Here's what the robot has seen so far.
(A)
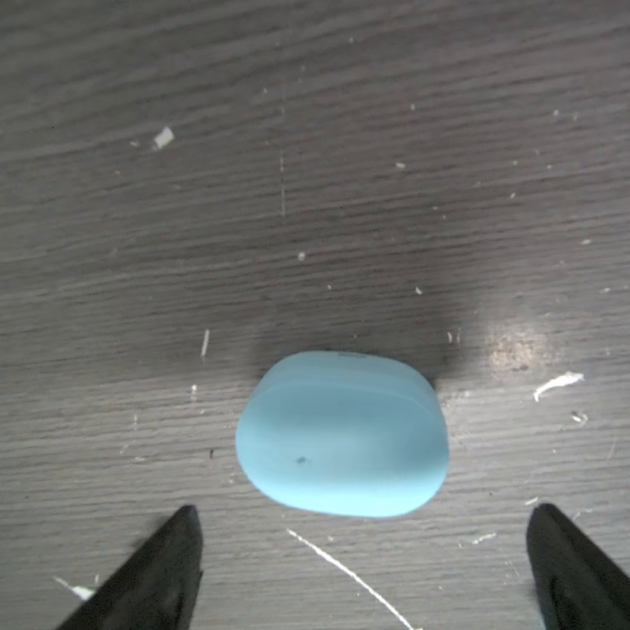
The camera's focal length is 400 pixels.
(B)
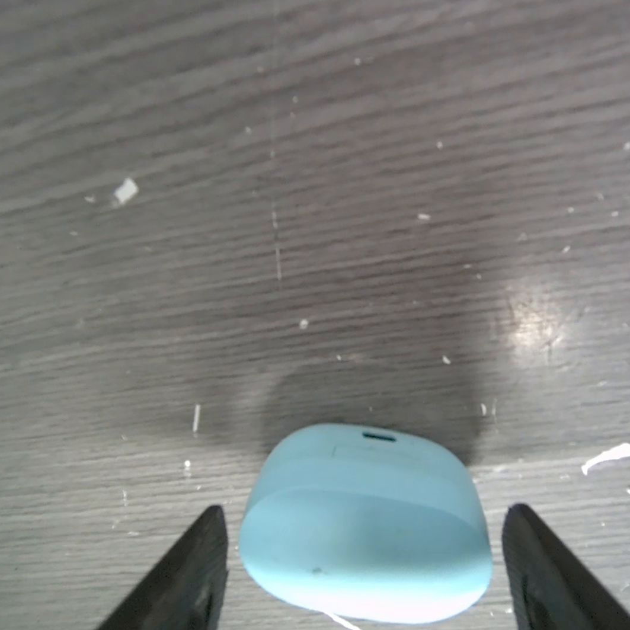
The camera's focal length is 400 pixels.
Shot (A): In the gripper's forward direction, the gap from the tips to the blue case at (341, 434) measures 0.015 meters.
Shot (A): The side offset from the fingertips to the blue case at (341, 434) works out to 0.009 meters left.
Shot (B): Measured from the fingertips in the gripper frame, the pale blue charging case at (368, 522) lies 0.002 meters left, 0.008 meters up and 0.006 meters back.
